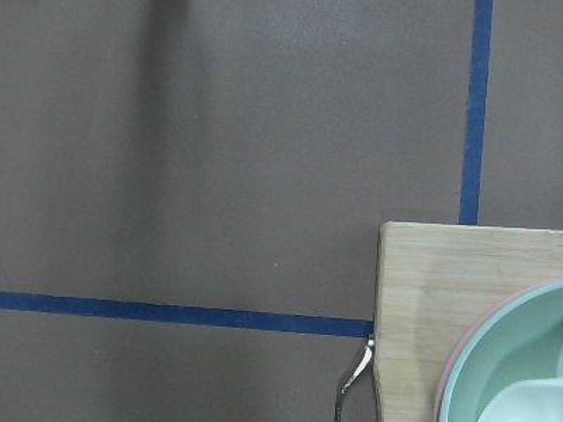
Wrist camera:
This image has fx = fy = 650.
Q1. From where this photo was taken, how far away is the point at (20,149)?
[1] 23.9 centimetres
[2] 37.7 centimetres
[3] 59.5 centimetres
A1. [2]

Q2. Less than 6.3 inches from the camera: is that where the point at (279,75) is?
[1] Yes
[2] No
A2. [2]

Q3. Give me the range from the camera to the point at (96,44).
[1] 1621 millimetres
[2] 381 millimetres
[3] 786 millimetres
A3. [2]

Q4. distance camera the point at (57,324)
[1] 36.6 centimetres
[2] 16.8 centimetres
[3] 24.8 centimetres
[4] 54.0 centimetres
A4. [1]

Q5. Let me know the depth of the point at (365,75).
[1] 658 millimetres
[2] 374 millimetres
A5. [2]

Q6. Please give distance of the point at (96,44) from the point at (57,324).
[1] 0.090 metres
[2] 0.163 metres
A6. [2]

